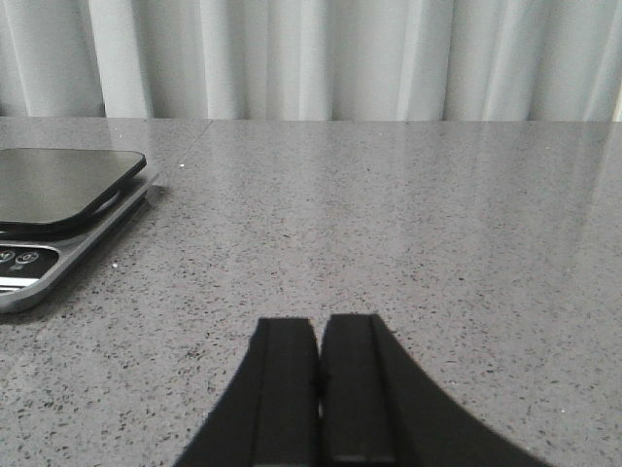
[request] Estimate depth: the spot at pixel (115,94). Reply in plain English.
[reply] I'd estimate 682 mm.
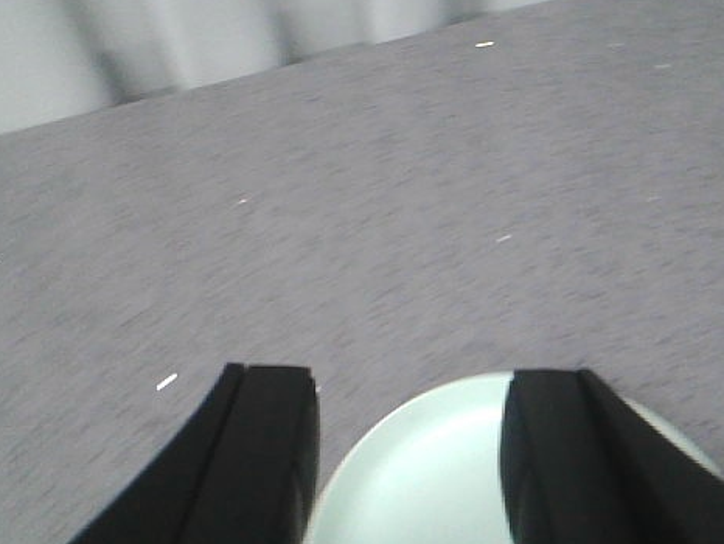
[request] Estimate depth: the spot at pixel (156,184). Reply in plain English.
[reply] I'd estimate 484 mm.
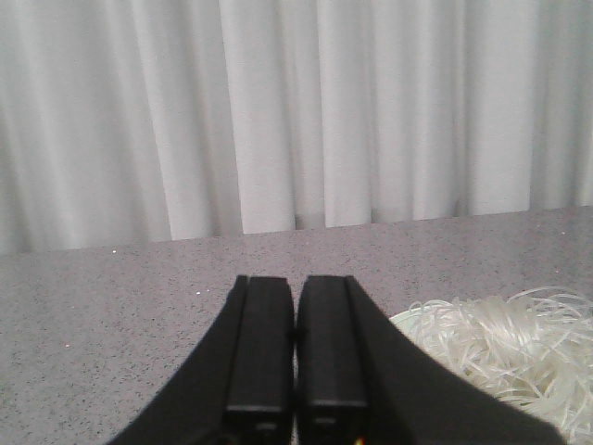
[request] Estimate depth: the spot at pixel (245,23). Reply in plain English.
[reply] I'd estimate 623 mm.
